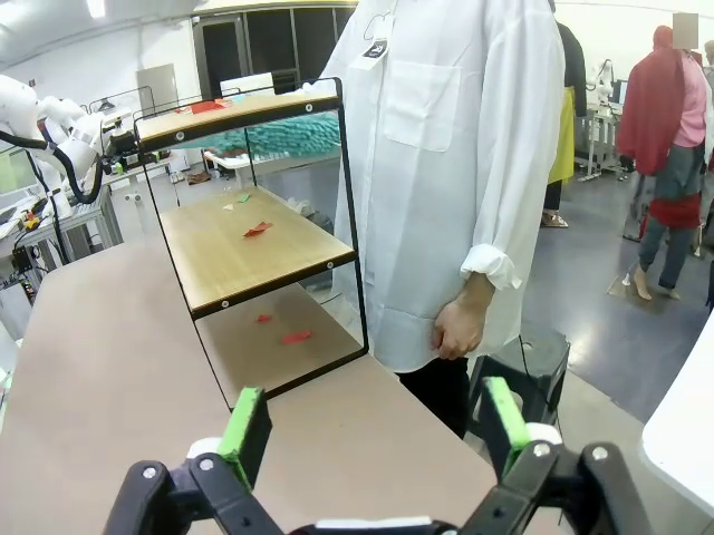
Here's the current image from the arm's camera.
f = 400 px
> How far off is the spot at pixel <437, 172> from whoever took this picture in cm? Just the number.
58.0
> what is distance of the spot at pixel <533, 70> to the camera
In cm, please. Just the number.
46.0
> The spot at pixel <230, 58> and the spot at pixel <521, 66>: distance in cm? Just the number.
610.9
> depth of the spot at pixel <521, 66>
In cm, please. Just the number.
46.2
